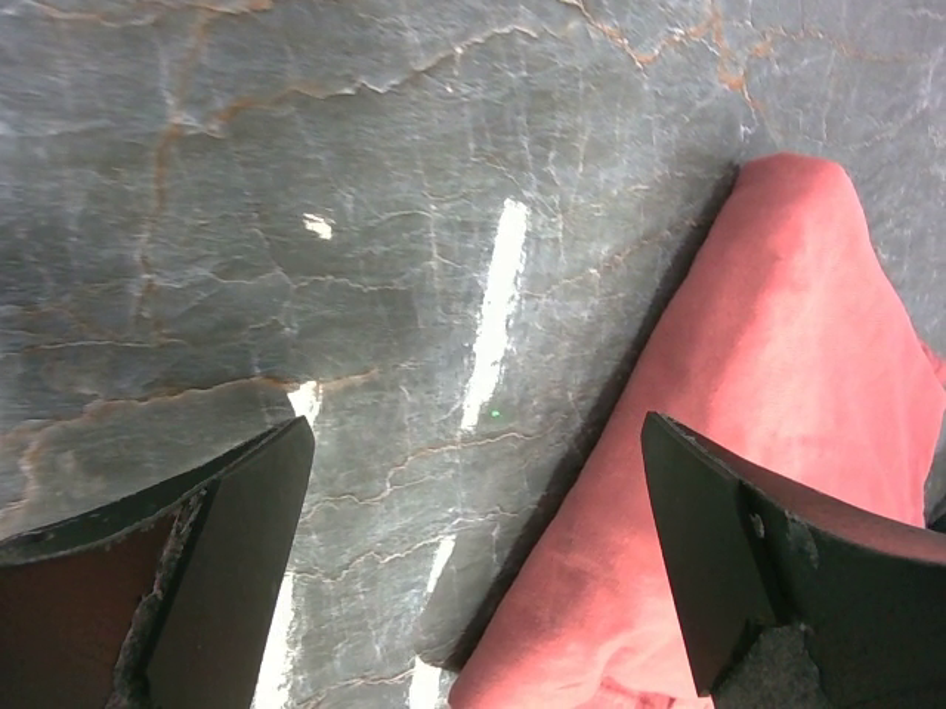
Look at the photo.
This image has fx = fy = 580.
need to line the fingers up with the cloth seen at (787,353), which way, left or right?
right
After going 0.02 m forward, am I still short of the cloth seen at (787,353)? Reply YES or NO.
YES
